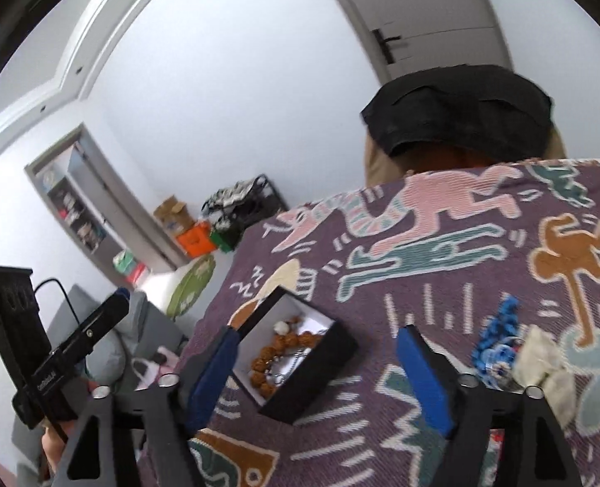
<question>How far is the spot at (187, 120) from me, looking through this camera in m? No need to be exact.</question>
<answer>I'd say 1.7 m.</answer>
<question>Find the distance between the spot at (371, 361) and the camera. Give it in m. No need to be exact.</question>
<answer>Depth: 0.2 m.</answer>
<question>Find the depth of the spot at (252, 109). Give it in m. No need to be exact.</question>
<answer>Depth: 1.6 m.</answer>
